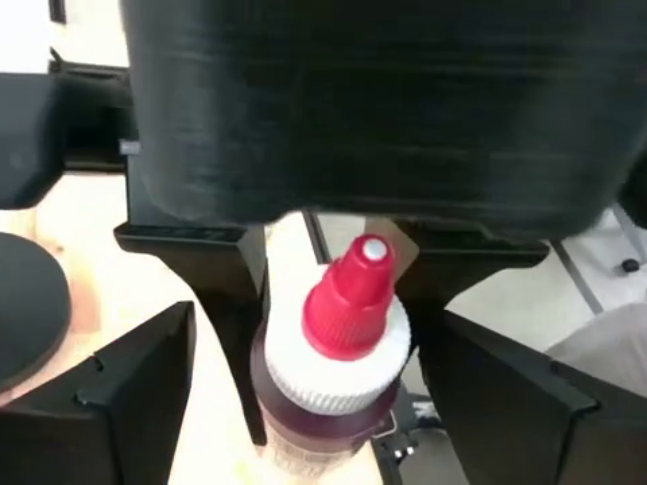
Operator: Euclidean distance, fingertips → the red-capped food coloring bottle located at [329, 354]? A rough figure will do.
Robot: ~3 cm
